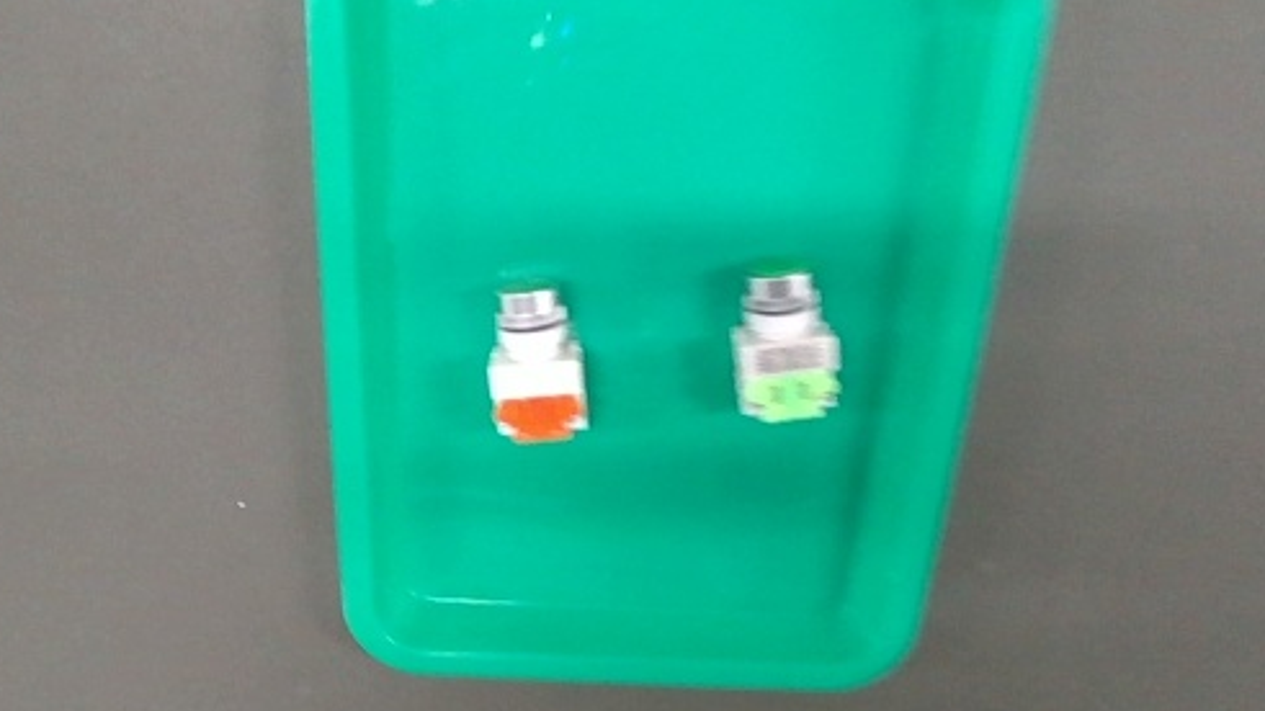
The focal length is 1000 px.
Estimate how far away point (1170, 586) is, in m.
0.47
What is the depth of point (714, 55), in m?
0.38
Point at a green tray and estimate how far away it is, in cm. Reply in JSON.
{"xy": [668, 83], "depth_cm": 38.7}
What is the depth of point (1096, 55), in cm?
37.9
